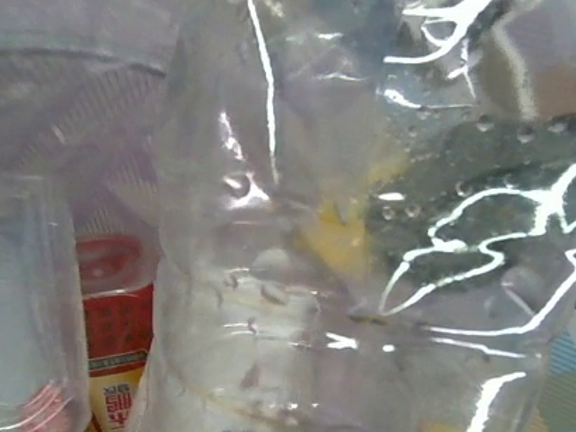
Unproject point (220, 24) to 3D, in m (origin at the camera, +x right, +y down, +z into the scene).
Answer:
(-0.011, -0.030, 0.088)

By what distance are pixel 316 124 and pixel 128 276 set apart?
224 millimetres

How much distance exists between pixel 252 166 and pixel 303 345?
0.026 meters

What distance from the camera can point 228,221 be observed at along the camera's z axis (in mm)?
76

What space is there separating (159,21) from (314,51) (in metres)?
0.146

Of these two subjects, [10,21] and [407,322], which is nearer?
[407,322]

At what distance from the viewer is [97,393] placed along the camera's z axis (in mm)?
277

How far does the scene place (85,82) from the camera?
19.7 cm

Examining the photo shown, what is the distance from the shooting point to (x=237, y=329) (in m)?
0.068

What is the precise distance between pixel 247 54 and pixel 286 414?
0.051 metres

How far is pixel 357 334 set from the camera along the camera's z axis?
6.5cm

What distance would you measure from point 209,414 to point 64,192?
0.698 ft

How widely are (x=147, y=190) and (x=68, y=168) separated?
0.043m

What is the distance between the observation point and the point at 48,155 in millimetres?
228

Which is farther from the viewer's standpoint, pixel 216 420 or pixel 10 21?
pixel 10 21

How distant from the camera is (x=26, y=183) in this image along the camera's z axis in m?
0.225

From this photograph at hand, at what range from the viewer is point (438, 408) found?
0.062 metres

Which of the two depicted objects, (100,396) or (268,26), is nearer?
(268,26)

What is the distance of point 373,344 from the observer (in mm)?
64

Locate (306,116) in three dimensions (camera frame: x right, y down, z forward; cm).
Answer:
(0.3, -1.4, 7.7)

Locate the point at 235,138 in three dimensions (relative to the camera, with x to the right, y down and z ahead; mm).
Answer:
(-7, -11, 80)

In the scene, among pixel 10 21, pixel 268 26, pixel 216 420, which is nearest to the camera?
pixel 216 420

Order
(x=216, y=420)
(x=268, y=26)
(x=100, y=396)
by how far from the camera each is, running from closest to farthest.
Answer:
(x=216, y=420) < (x=268, y=26) < (x=100, y=396)
